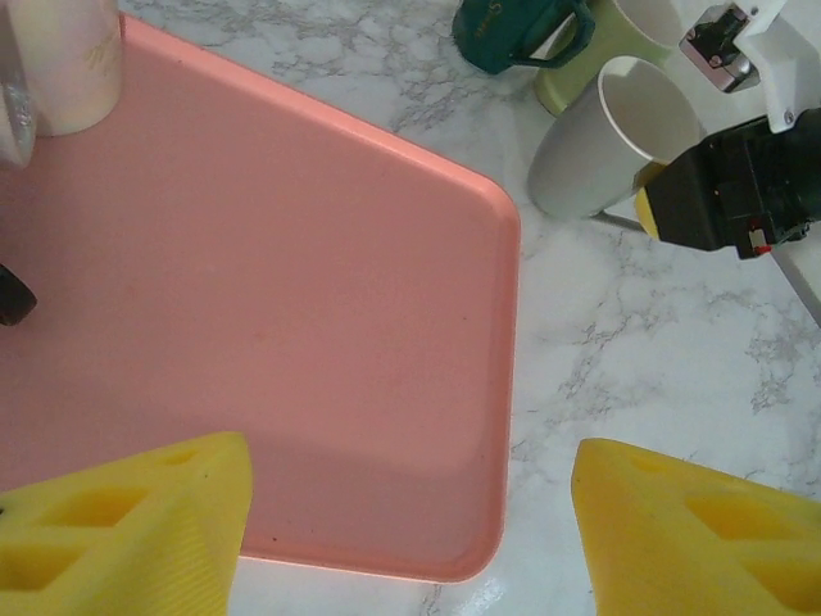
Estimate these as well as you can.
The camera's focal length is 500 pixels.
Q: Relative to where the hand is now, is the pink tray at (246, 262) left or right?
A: left
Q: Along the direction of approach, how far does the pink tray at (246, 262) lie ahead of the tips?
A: about 18.8 centimeters
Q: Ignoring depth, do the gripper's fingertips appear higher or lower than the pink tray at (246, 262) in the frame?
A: lower
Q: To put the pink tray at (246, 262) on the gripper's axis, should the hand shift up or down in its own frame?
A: down
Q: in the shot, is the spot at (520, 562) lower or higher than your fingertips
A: lower
